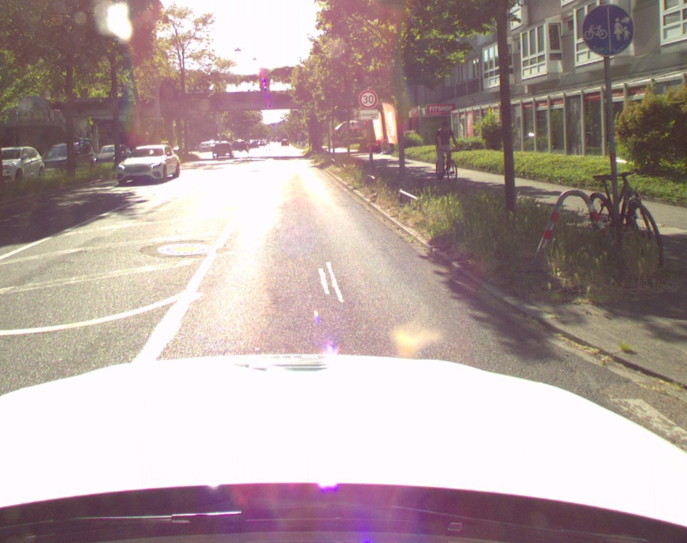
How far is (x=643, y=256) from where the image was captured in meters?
6.18

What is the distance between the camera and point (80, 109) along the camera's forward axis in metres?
50.6

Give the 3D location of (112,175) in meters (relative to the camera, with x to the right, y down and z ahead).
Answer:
(-10.99, -4.32, 25.43)

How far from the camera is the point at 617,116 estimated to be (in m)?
12.9

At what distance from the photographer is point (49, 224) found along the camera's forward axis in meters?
10.9

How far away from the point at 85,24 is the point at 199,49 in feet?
108

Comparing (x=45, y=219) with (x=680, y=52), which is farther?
(x=680, y=52)

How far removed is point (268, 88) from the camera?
52.2 m

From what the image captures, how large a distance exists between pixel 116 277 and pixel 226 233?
3.21 metres

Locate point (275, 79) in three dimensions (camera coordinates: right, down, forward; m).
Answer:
(-7.15, -19.60, 56.31)

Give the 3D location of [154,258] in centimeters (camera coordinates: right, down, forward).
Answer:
(-250, -15, 732)

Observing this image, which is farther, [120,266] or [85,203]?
[85,203]

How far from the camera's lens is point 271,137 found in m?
76.3

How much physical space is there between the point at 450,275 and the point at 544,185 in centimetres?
923

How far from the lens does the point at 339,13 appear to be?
41.3 ft

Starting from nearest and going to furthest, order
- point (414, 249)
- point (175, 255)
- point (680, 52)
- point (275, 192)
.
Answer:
1. point (175, 255)
2. point (414, 249)
3. point (275, 192)
4. point (680, 52)

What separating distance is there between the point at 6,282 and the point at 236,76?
4383 cm

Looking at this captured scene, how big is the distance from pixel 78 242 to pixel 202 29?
4210cm

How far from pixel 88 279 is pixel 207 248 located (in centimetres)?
217

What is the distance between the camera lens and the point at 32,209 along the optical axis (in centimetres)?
1396

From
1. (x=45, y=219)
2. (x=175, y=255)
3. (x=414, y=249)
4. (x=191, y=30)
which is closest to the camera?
(x=175, y=255)

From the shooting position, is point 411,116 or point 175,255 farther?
point 411,116

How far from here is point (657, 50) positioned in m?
19.7
